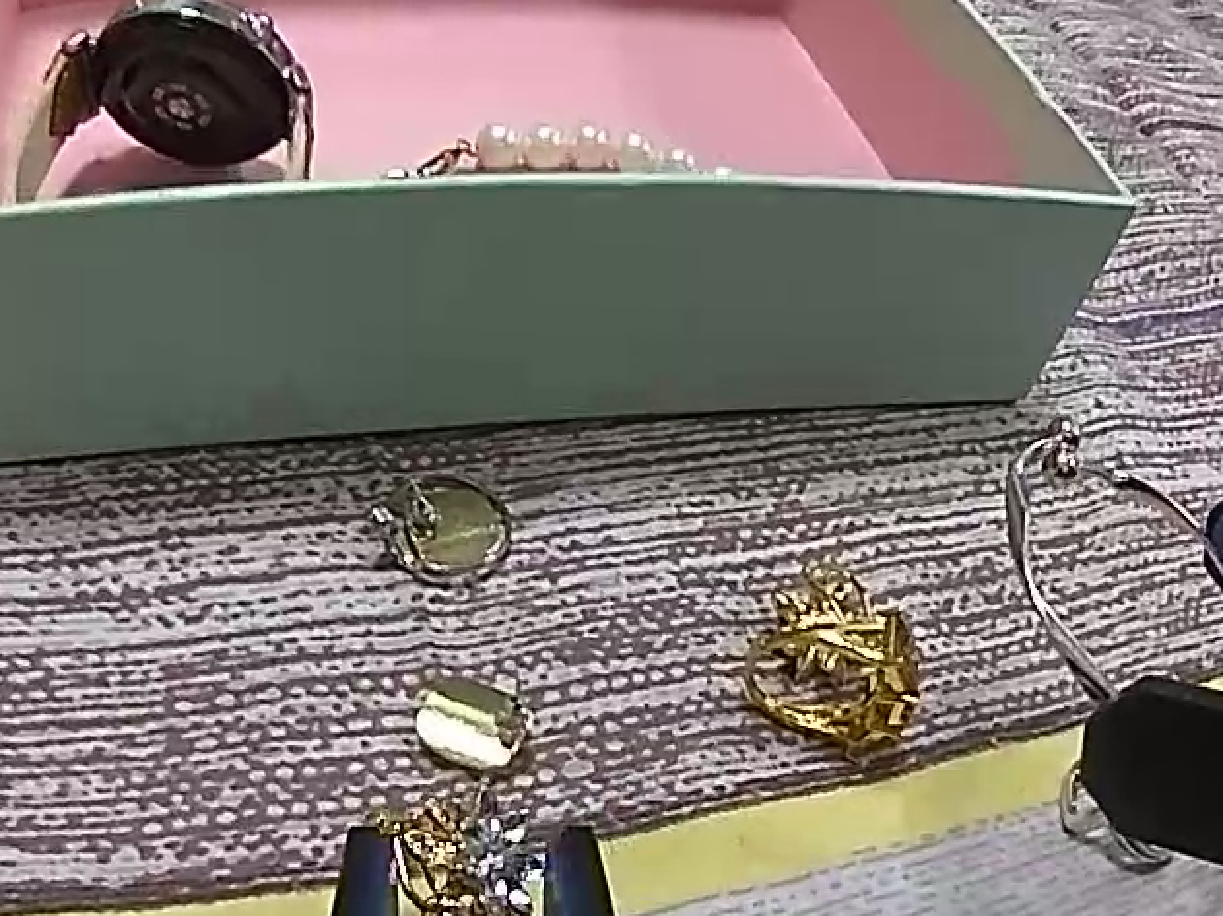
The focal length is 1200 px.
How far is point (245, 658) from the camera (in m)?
0.159
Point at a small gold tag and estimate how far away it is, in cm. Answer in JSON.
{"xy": [472, 720], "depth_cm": 15.6}
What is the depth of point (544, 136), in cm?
22.5
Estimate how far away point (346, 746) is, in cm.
15.3
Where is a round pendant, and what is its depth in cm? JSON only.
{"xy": [449, 530], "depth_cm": 17.6}
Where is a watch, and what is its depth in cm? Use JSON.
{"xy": [187, 90], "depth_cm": 20.1}
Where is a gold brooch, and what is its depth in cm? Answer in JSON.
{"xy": [831, 662], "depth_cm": 16.7}
